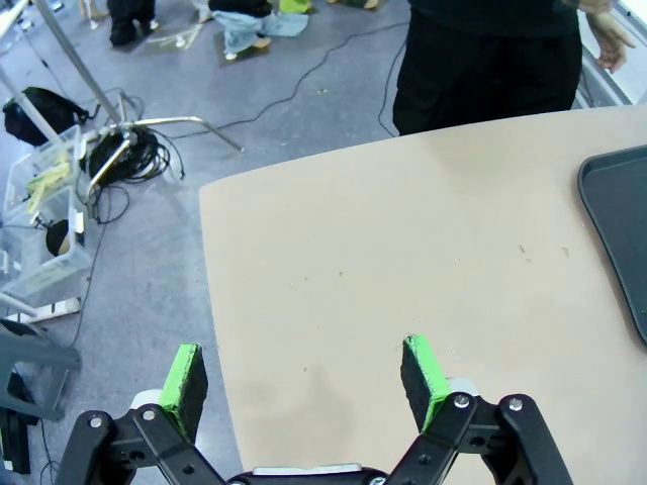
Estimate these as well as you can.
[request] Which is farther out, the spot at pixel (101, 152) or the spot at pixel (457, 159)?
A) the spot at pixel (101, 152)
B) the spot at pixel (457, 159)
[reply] A
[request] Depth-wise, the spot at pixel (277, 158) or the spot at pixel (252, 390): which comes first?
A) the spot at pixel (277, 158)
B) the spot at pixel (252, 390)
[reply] B
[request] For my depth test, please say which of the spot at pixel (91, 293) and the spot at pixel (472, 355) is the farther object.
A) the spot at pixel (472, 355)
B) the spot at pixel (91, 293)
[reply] B
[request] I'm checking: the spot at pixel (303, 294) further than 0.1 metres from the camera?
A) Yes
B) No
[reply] A
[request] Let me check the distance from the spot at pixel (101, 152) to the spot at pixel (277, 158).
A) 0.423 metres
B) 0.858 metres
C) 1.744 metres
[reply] B
